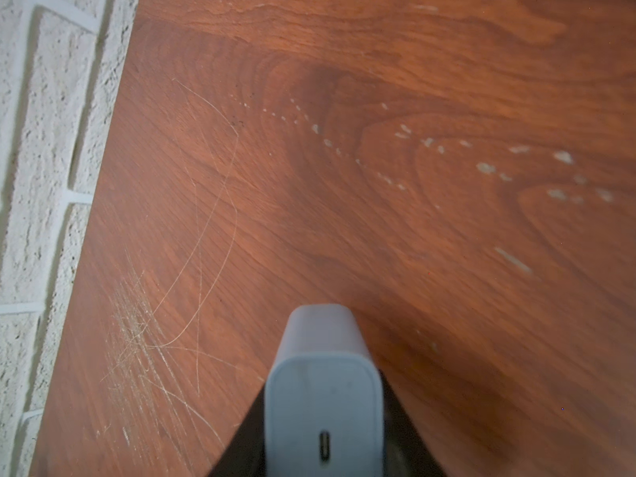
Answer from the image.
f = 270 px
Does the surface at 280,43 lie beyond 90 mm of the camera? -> Yes.
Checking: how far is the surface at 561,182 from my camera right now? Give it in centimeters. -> 7.2 cm.
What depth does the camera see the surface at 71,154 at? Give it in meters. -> 0.298 m.
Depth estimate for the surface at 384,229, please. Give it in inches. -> 4.0 in.
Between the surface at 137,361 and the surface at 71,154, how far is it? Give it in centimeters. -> 22.4 cm.
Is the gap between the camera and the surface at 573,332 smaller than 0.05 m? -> No.
